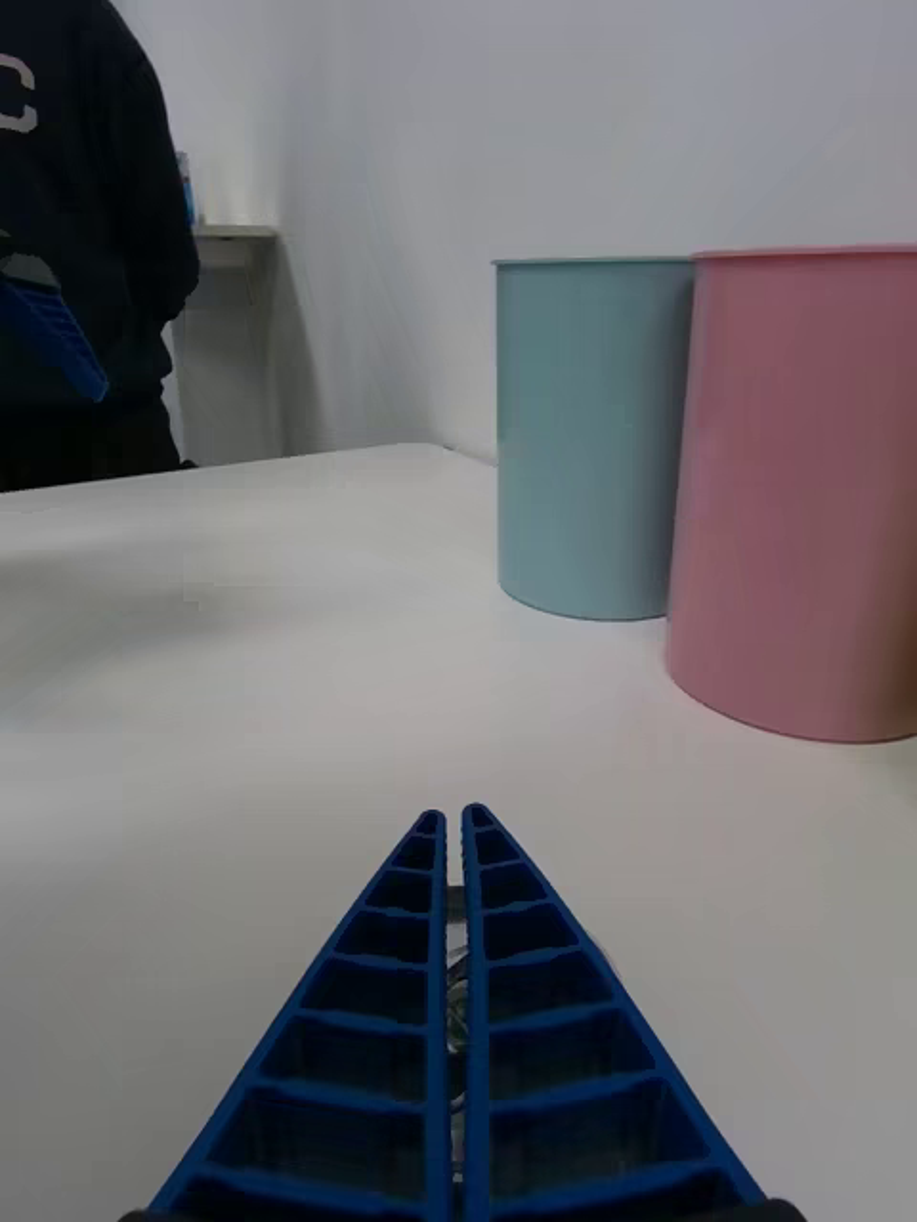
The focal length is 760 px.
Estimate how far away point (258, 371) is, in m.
1.737
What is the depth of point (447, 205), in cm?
88.9
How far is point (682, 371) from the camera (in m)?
0.427
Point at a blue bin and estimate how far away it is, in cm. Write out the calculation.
Location: (583, 440)
Endpoints: (596, 260), (596, 619)
Apparent size = 619 - 260 = 359 px
True size ≈ 21.6 cm
Depth = focal length · true size / apparent size = 760 · 21.6 / 359 = 45.7 cm
